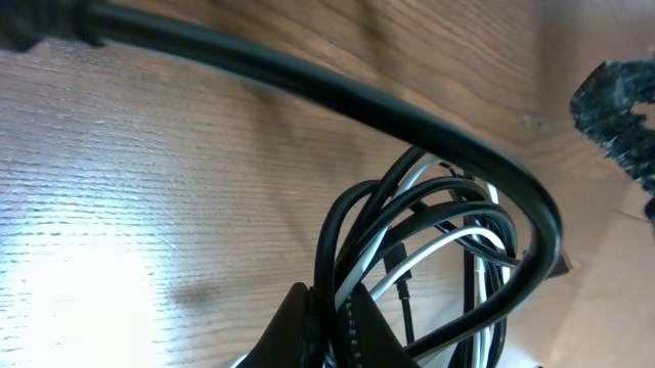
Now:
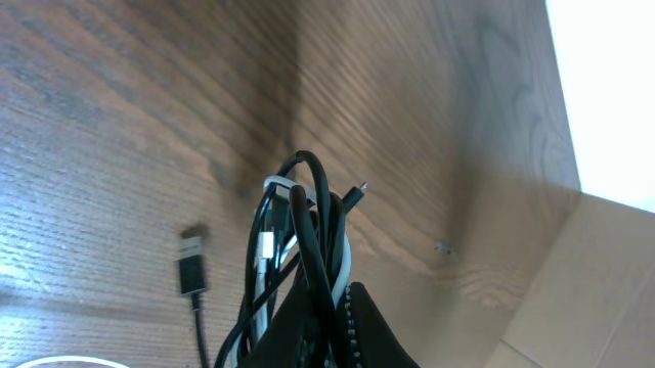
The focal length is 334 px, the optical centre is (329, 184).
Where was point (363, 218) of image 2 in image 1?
[426, 101]
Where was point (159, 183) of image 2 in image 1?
[199, 113]
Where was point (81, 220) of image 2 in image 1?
[141, 167]
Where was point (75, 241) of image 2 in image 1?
[144, 189]
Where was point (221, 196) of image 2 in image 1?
[267, 113]
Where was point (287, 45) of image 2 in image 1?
out of view
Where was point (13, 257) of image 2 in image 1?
[99, 213]
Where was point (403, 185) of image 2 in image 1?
[468, 54]
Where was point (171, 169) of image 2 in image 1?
[205, 94]
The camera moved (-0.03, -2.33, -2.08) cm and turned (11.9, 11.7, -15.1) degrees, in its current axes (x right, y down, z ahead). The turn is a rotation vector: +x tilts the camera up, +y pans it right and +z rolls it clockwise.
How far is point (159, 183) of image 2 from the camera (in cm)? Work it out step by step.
Same point in image 1: (199, 113)
Lens distortion: small
With the camera's turn undone = (199, 113) rotated by (-11.9, -11.7, 15.1) degrees = (136, 137)
Parallax in y = 137 − 183 = -46 px
Pixels from centre = 137 − 184 = -47 px
Depth = (focal length × move down − pixels from centre × move ahead) / parallax = (334 × (-2.33) − (-47) × (-2.08)) / (-46) = (-778.22 − 97.76) / (-46) = -875.98 / (-46) = 19.0 cm
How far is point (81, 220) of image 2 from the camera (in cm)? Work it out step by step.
Same point in image 1: (141, 167)
Lens distortion: small
With the camera's turn undone = (141, 167) rotated by (-11.9, -11.7, 15.1) degrees = (44, 173)
Parallax in y = 173 − 220 = -47 px
Pixels from centre = 173 − 184 = -11 px
Depth = (focal length × move down − pixels from centre × move ahead) / parallax = (334 × (-2.33) − (-11) × (-2.08)) / (-47) = (-778.22 − 22.88) / (-47) = -801.1 / (-47) = 17.0 cm
